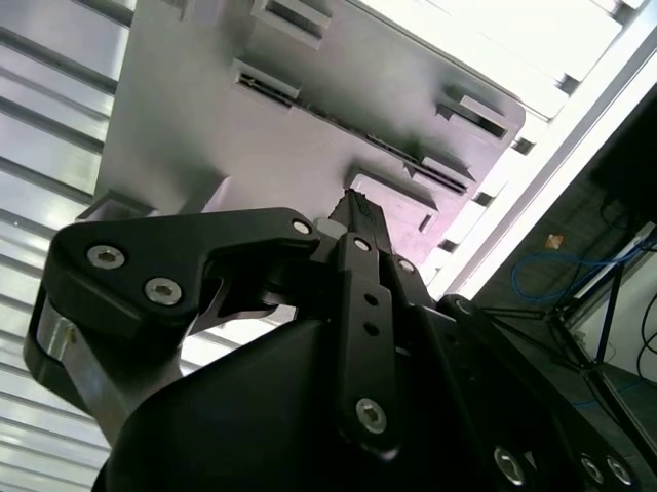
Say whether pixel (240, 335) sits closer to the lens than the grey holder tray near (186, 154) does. no
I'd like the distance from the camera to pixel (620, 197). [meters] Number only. 1.125
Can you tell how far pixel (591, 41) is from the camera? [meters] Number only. 0.215
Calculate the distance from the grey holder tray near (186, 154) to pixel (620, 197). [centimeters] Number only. 126.3
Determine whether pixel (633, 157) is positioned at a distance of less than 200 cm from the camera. yes
